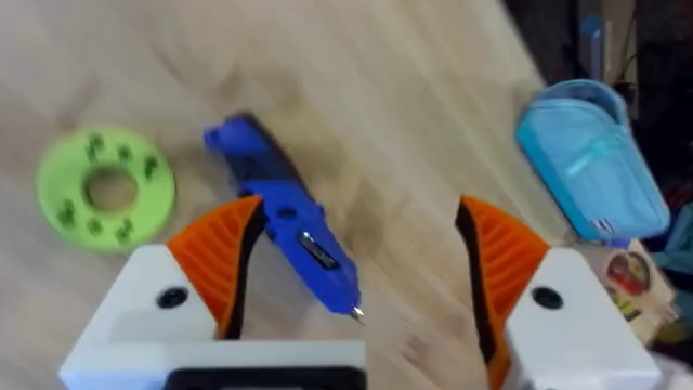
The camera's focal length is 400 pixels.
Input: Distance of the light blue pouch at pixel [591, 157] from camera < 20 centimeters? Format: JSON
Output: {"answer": false}
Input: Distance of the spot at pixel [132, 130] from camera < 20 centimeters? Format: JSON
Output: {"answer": false}
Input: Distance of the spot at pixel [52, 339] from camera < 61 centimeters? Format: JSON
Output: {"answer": true}
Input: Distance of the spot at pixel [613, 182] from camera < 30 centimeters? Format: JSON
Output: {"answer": false}
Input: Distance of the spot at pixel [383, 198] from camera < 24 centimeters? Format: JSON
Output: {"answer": false}
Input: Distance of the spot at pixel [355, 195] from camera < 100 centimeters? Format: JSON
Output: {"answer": true}
